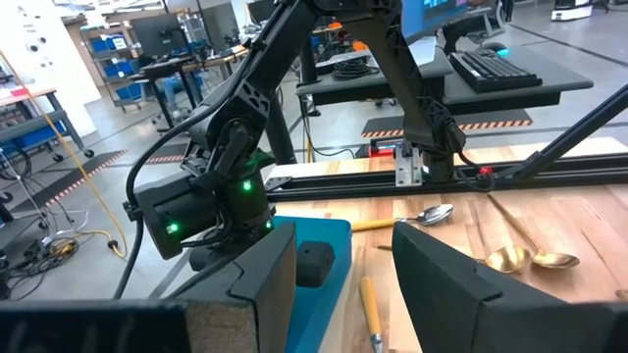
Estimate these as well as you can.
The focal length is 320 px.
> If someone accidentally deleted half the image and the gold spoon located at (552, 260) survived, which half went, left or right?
left
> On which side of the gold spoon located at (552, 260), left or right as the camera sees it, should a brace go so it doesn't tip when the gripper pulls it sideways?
left
